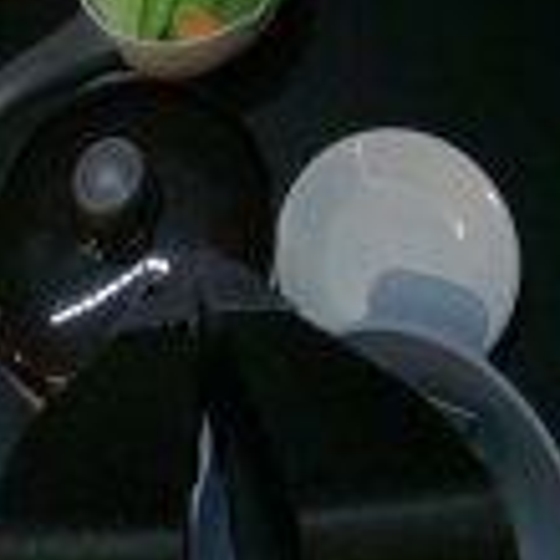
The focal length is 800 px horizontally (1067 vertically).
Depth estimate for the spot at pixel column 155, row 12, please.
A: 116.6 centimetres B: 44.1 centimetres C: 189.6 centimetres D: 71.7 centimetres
B

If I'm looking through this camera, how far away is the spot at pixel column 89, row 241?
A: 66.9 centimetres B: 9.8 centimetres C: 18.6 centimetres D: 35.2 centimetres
D

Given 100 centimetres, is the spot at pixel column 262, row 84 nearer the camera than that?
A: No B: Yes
B

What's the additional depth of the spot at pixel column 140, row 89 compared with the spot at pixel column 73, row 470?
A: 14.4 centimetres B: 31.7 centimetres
B

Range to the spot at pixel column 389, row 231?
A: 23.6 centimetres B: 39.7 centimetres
B

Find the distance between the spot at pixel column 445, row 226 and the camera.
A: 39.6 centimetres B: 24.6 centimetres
A

